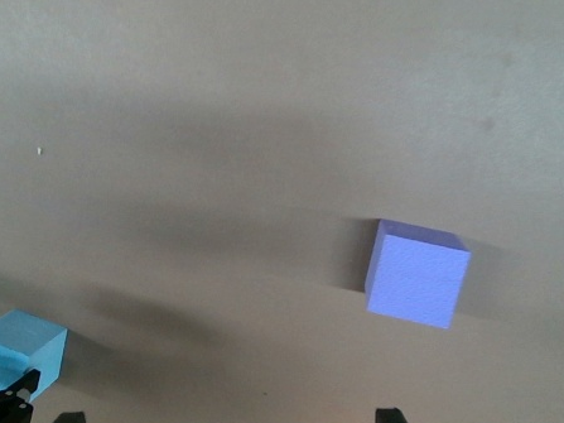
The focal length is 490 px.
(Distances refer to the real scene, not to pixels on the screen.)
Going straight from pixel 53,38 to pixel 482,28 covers 34.2 centimeters.
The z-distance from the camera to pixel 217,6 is 38.9 centimeters.
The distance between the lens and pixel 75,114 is 42.3 centimeters.
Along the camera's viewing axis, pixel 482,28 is 36.6 centimeters out.
